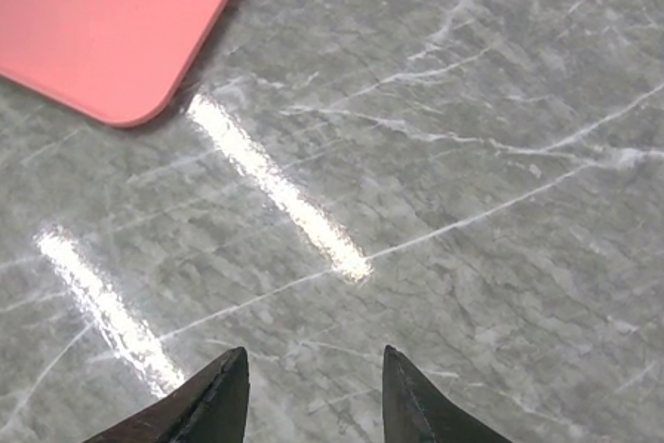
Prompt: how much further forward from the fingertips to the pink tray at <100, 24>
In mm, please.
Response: about 318 millimeters

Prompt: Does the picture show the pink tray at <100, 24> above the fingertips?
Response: yes

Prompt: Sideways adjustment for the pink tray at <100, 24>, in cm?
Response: left 15.9 centimeters

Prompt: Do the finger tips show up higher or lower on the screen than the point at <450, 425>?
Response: higher

